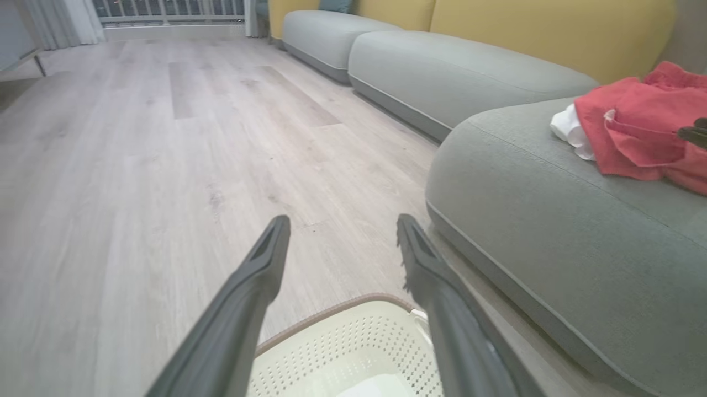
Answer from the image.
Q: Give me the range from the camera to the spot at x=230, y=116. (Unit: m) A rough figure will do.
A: 1.4
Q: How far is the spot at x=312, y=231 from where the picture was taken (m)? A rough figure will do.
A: 0.8
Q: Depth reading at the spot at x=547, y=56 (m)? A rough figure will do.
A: 1.3
